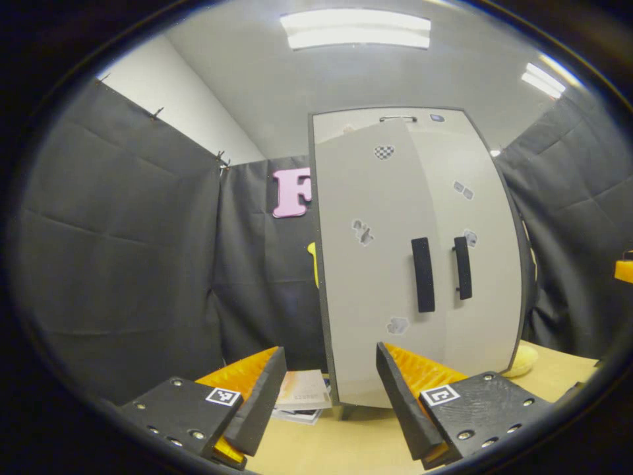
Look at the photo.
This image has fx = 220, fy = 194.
### What depth does the camera see the spot at (x=278, y=253) at? Use centimetres. Leave out the unit.
66.4

### The spot at (x=423, y=375) or the spot at (x=219, y=224), which one's closer?
spot at (x=423, y=375)

### Tell me: the spot at (x=277, y=210) or the spot at (x=285, y=130), which is nearer the camera?
spot at (x=277, y=210)

### Checking: how far is the spot at (x=181, y=168) from my camera right now? Use centimetres. Leave out the unit.
58.4

### Less than 30 cm between the lens and the spot at (x=261, y=290)?
no

### Distance of the spot at (x=423, y=375) relative to the spot at (x=278, y=253)? Use centimetres. Leave out the unit.
61.6

